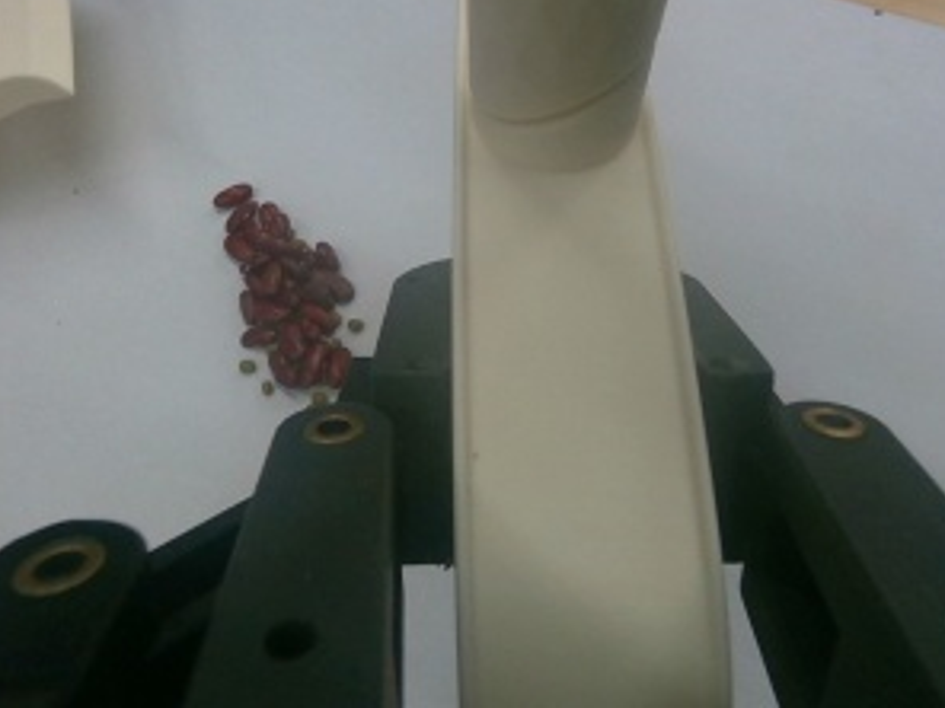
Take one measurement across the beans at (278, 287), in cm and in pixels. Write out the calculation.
Physical span ≈ 3.7 cm
Edge pixels: (241, 294), (342, 276)
Span in pixels = √((342 - 241)² + (294 - 276)²) = 103 px
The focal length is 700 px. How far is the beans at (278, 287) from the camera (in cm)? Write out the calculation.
Distance from the camera = focal length × physical span / span in pixels = 700 × 3.7 / 103 = 25.1 cm
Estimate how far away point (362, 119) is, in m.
0.30
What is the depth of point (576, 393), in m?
0.07
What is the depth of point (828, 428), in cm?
7.3
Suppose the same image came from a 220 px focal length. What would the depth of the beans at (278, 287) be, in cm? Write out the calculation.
Distance from the camera = focal length × physical span / span in pixels = 220 × 3.7 / 103 = 7.9 cm
